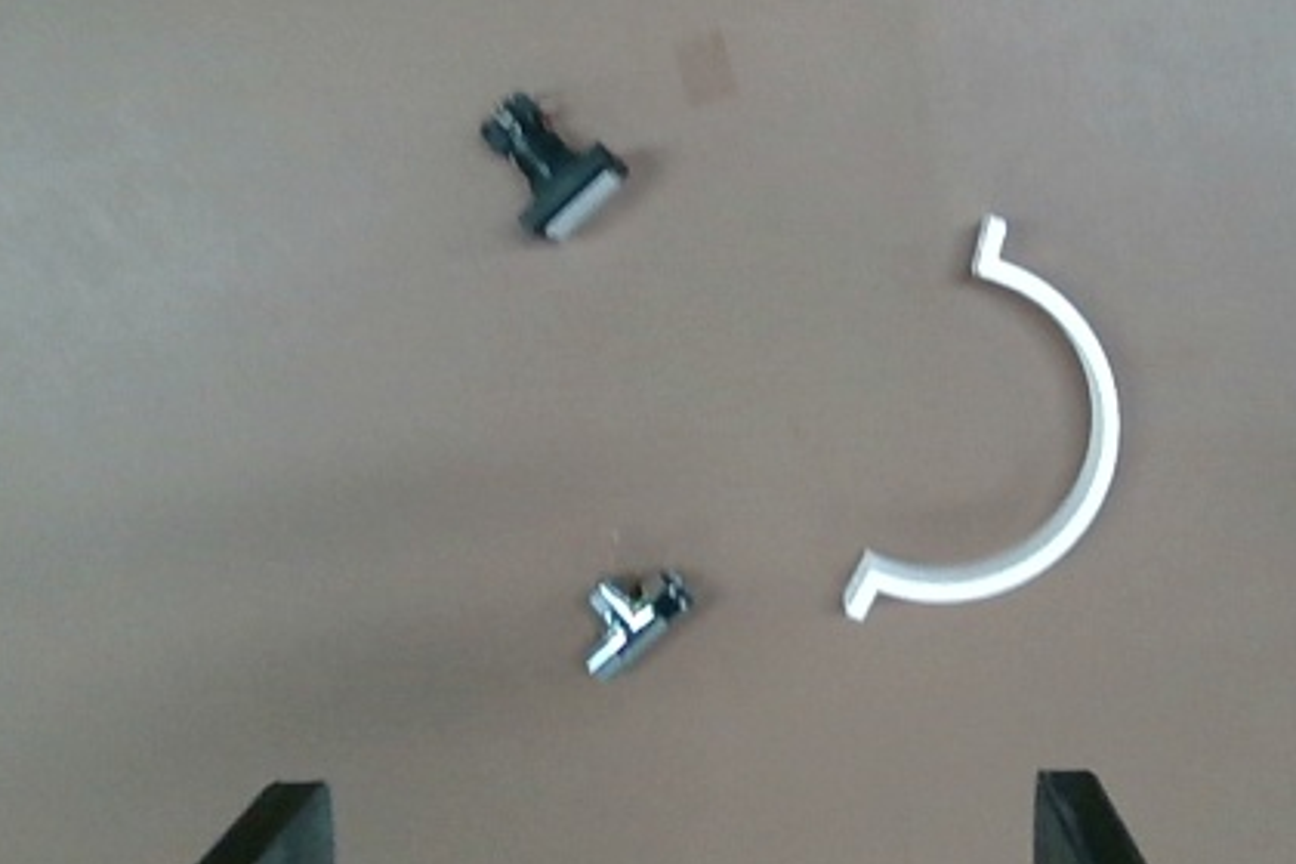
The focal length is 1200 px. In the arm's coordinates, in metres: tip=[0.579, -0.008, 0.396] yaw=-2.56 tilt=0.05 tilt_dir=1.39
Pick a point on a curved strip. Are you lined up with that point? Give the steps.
Curved strip: pixel (998, 572)
Going straight down, the gripper lands at: (771, 382)
Offset right in the picture ≈ 0.105 m
Offset up in the picture ≈ -0.090 m
Picture right, in the arm's axes = (cos(yaw), sin(yaw)) = (cos(-2.56), sin(-2.56)) = (-0.836, -0.549)
Picture up, in the arm's axes = (-sin(yaw), cos(yaw)) = (0.549, -0.836)
Move = offset right × picture right + offset up × picture up = 0.105 × (-0.836, -0.549) + (-0.090) × (0.549, -0.836) = (-0.137, 0.018) m
New position = tip + move = (0.579, -0.008) + (-0.137, 0.018) = (0.442, 0.010) m
Distance to move = √((-0.137)² + 0.018²) = 0.138 m
Lined up (within 0.02 m)? 0.138 ≥ 0.02, so no
